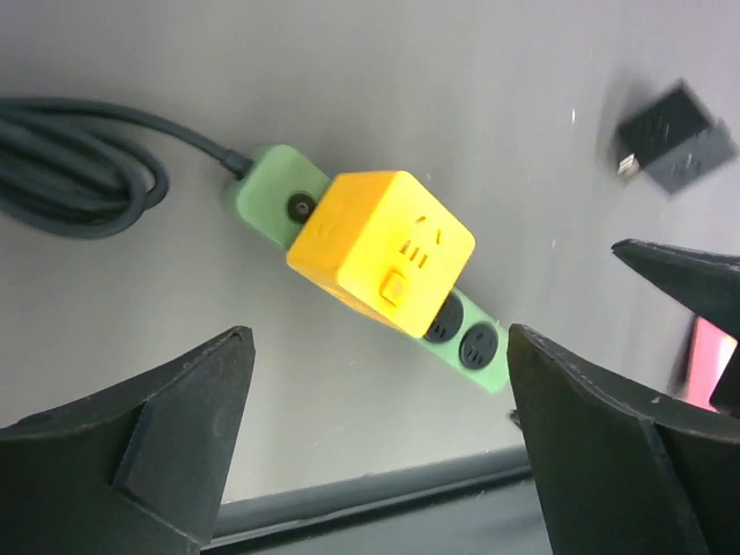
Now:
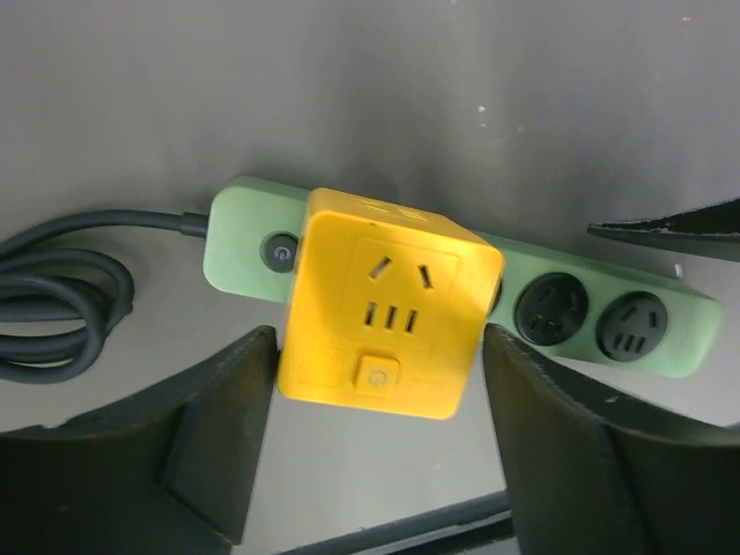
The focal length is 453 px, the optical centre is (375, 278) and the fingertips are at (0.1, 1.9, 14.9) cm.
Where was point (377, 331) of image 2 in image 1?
[404, 259]
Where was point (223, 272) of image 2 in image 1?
[252, 206]
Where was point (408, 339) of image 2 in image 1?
[418, 271]
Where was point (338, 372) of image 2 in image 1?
[371, 278]
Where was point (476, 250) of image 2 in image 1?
[465, 232]
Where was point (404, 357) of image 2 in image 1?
[412, 282]
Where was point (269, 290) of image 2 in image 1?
[277, 233]
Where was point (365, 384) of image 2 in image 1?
[389, 291]
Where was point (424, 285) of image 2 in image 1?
[436, 241]
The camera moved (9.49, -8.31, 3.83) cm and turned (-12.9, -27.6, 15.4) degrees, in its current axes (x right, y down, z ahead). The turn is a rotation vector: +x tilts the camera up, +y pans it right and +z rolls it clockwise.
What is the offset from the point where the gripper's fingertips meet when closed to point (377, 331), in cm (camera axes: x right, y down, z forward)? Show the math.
Match in image 1: (404, 259)
Lens distortion: small
Without the rotation = (404, 259) rotated by (12.9, 27.6, -15.4) degrees = (631, 98)
Disparity in x = 631 - 377 = 254 px
Pixels from centre = 631 - 375 = 256 px
Depth = (focal length * move right - pixels from centre * move ahead) / disparity = (453 * 9.49 - 256 * 3.83) / 254 = (4298.97 - 980.48) / 254 = 3318.49 / 254 = 13.1 cm
Right of the camera = (x - centre x) * depth / focal length = (377 - 375) * 13.1 / 453 = 0.1 cm
Down from the camera = (y - centre y) * depth / focal length = (331 - 278) * 13.1 / 453 = 1.5 cm
Offset = (right, down, depth) - fingertips = (0.1, 1.5, 13.1) - (0.1, 1.9, 14.9) = (0.0, -0.4, -1.8) cm
Between the fingers? maybe
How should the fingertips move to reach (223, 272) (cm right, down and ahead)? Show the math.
Match in image 1: (252, 206)
Lens distortion: small
Without the rotation = (252, 206) rotated by (12.9, 27.6, -15.4) degrees = (442, 105)
Disparity in x = 442 - 223 = 219 px
Pixels from centre = 442 - 375 = 67 px
Depth = (focal length * move right - pixels from centre * move ahead) / disparity = (453 * 9.49 - 67 * 3.83) / 219 = (4298.97 - 256.61) / 219 = 4042.36 / 219 = 18.5 cm
Right of the camera = (x - centre x) * depth / focal length = (223 - 375) * 18.5 / 453 = -6.2 cm
Down from the camera = (y - centre y) * depth / focal length = (272 - 278) * 18.5 / 453 = -0.2 cm
Offset = (right, down, depth) - fingertips = (-6.2, -0.2, 18.5) - (0.1, 1.9, 14.9) = (-6.3, -2.1, 3.6) cm
Between the fingers? no
